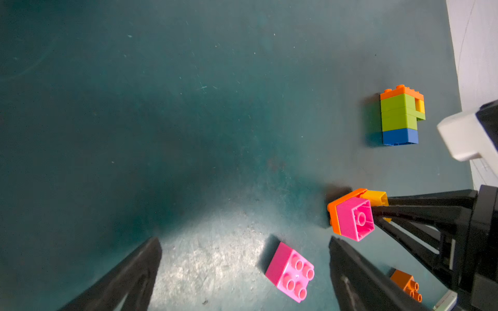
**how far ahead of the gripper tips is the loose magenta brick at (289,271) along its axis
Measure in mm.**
26mm.

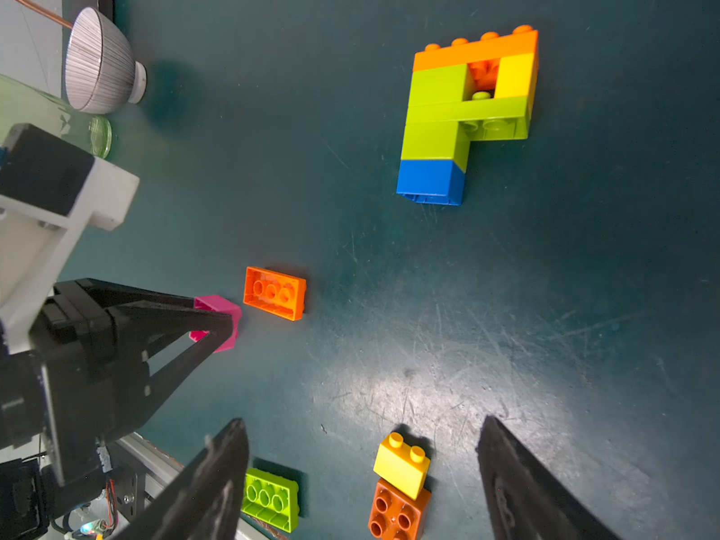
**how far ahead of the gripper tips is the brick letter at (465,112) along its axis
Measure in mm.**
122mm.

